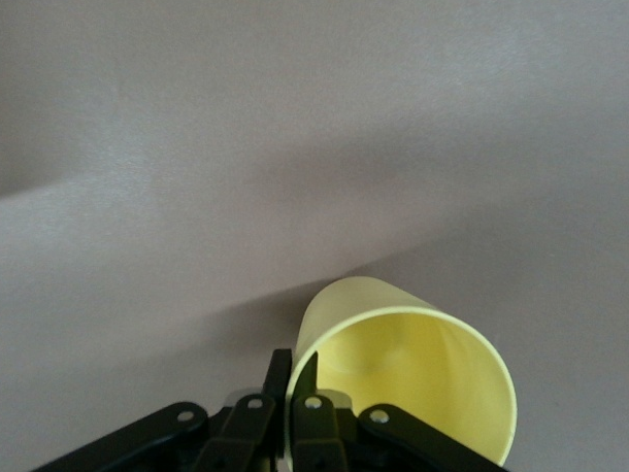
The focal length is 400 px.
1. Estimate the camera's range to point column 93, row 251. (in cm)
19.9
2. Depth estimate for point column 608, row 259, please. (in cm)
23.1
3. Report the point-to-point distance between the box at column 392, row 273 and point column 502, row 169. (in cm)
box not visible
